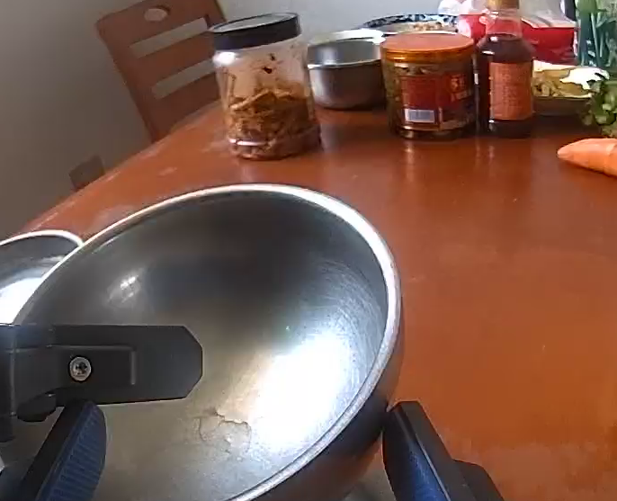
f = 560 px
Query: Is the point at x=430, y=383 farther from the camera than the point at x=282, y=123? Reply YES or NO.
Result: NO.
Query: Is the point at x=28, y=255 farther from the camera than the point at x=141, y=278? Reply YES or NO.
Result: YES.
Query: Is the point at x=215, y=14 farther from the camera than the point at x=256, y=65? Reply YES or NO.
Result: YES.
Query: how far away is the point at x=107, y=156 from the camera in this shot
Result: Approximately 58.1in.
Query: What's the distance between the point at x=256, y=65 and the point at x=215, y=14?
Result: roughly 40.6in
